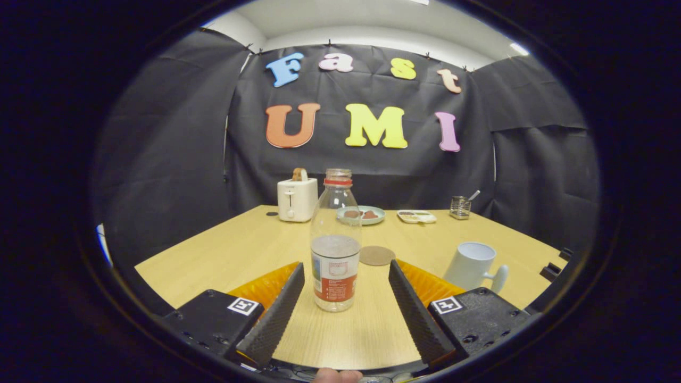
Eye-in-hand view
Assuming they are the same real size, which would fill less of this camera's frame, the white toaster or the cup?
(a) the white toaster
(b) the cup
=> a
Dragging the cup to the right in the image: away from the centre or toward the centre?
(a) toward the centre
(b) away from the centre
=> b
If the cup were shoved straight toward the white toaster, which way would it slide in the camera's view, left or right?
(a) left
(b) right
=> a
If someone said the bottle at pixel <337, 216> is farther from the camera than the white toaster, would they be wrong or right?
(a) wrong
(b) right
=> a
